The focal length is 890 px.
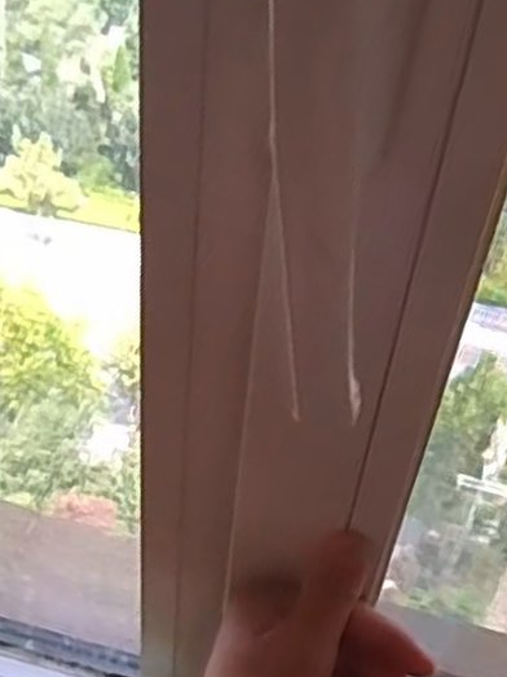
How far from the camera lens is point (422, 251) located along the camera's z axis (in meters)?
0.290

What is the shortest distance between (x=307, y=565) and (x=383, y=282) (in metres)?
0.142

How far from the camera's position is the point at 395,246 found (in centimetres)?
29.0

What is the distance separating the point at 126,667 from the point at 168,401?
25.3cm

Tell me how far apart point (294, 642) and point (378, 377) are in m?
0.123

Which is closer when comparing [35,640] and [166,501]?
[166,501]

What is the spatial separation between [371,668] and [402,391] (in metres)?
0.135

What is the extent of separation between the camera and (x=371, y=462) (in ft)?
1.137

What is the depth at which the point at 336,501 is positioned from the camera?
365mm

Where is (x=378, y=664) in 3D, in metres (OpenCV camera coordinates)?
(0.055, 0.142, 0.375)

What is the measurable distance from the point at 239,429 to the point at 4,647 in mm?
310

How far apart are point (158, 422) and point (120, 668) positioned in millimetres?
241

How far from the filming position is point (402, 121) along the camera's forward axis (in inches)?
10.50

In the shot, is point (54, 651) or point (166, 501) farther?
point (54, 651)

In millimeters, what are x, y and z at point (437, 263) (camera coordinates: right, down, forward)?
(58, -22, 291)

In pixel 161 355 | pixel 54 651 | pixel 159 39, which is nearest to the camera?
pixel 159 39

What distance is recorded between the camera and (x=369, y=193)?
0.922ft

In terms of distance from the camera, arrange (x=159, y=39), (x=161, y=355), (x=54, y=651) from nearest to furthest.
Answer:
(x=159, y=39)
(x=161, y=355)
(x=54, y=651)

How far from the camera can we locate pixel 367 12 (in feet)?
0.677

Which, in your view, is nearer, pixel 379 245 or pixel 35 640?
pixel 379 245

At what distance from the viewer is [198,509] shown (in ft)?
1.290

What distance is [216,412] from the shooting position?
35.6cm

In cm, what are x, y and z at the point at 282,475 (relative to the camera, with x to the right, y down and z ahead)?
(1.2, 5.7, 36.4)
